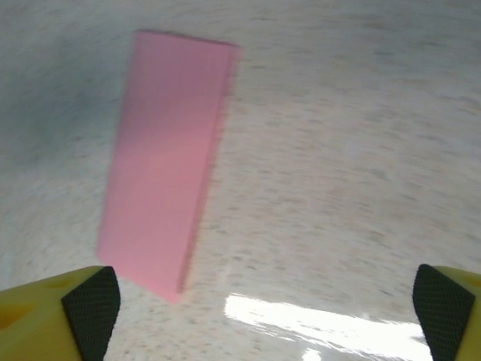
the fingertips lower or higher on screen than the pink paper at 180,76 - lower
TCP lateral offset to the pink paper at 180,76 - left 6.2 centimetres
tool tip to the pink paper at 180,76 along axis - 18.3 centimetres
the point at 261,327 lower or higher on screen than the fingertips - lower
